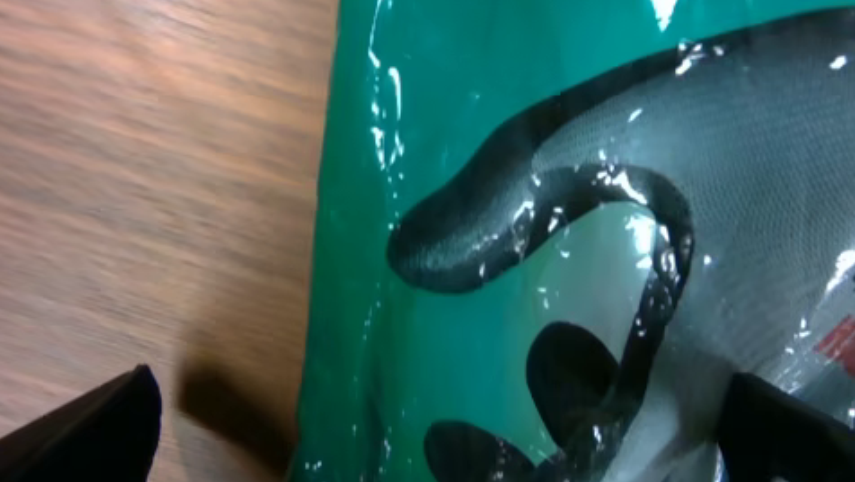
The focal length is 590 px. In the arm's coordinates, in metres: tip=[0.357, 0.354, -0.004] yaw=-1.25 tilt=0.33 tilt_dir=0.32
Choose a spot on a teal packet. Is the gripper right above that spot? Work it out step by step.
Teal packet: pixel (670, 186)
Where the gripper would land: (438, 395)
Offset right in the image ≈ 0.037 m
Offset up in the image ≈ 0.035 m
Image right, in the arm's axes = (cos(yaw), sin(yaw)) = (cos(-1.25), sin(-1.25)) = (0.315, -0.949)
Image up, in the arm's axes = (-sin(yaw), cos(yaw)) = (0.949, 0.315)
Move = offset right * image right + offset up * image up = 0.037 * (0.315, -0.949) + 0.035 * (0.949, 0.315) = (0.045, -0.024) m
New position = tip + move = (0.357, 0.354) + (0.045, -0.024) = (0.402, 0.330) m
Length of the move = sqrt(0.045^2 + (-0.024)^2) = 0.051 m
Lined up (within 0.02 m)? 0.051 >= 0.02, so no
